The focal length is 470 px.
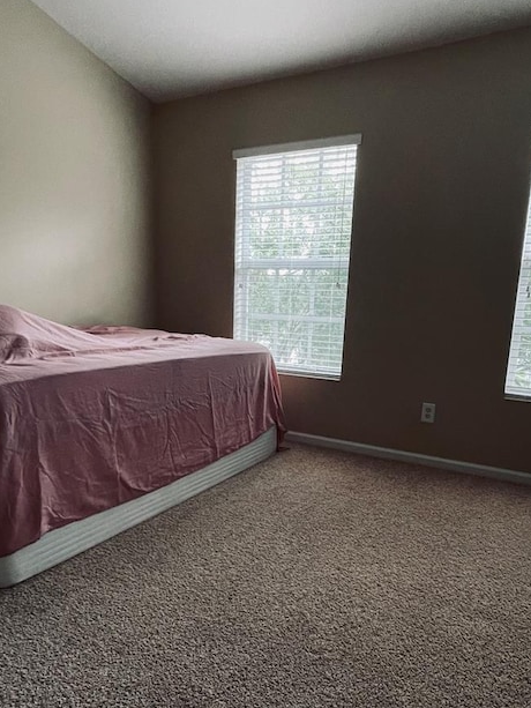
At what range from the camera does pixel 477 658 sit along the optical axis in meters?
1.17

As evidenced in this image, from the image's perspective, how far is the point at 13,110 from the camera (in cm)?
280

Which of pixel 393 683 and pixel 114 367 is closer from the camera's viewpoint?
pixel 393 683

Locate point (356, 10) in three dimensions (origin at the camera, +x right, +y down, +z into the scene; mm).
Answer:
(456, -1676, 2532)

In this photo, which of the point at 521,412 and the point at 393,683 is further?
the point at 521,412

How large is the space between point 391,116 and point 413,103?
128 millimetres

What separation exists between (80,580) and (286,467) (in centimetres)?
140

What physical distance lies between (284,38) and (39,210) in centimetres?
169

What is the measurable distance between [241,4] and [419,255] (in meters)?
1.56

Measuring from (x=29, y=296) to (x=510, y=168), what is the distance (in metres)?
2.75

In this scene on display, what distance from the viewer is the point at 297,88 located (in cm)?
311

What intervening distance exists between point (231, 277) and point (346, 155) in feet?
3.51

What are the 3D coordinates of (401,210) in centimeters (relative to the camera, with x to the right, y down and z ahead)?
(78, -81, 280)

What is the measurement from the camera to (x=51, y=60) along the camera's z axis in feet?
9.77

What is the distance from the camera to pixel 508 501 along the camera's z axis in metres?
2.23

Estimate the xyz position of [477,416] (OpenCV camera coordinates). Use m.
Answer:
(1.21, 0.36, 2.61)

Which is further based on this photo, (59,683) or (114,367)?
(114,367)

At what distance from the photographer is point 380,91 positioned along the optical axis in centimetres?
284

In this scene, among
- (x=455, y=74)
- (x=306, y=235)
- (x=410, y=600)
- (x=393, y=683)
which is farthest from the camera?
(x=306, y=235)

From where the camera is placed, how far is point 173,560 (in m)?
1.66

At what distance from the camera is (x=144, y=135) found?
362cm

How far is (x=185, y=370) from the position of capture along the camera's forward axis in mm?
2208

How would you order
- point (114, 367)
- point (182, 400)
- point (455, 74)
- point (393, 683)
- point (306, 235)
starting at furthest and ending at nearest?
point (306, 235) → point (455, 74) → point (182, 400) → point (114, 367) → point (393, 683)
